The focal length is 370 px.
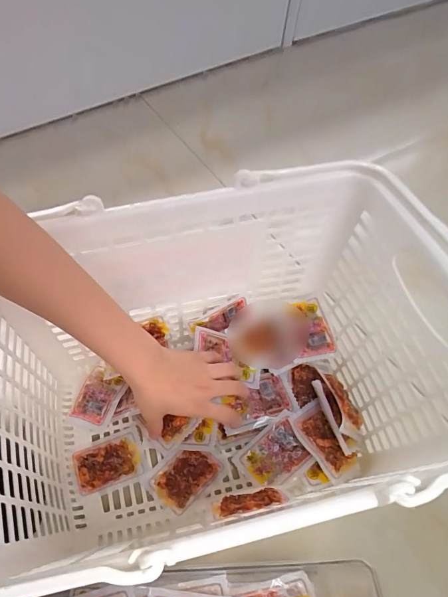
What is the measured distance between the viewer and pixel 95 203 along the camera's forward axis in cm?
35.7

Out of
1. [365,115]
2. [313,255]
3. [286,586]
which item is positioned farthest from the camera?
[365,115]

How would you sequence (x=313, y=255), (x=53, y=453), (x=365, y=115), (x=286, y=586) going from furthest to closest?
(x=365, y=115), (x=313, y=255), (x=53, y=453), (x=286, y=586)

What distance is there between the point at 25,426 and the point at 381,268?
1.317 ft

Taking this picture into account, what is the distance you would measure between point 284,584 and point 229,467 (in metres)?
0.135

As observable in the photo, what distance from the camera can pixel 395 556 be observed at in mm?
391

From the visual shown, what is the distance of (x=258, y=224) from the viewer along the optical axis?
0.432 m

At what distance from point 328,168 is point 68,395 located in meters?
0.399

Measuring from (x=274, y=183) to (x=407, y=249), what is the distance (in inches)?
5.54

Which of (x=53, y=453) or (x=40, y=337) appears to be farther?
(x=40, y=337)

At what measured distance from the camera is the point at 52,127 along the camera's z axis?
82.9 cm

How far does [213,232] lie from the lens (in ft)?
1.386

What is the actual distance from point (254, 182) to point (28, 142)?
63.8 cm

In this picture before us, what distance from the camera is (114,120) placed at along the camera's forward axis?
2.786ft

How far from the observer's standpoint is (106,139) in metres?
0.842

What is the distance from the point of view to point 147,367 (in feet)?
1.117

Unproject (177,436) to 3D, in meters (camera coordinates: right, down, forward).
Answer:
(-0.057, 0.170, 0.419)

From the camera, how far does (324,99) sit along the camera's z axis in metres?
0.910

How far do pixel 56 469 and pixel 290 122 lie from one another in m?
0.815

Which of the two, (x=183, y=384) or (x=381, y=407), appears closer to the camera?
(x=183, y=384)

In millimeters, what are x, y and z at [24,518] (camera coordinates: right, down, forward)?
(-177, 196, 278)

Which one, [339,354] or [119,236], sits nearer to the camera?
[119,236]

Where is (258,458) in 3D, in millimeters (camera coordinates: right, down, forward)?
(40, 195, 420)
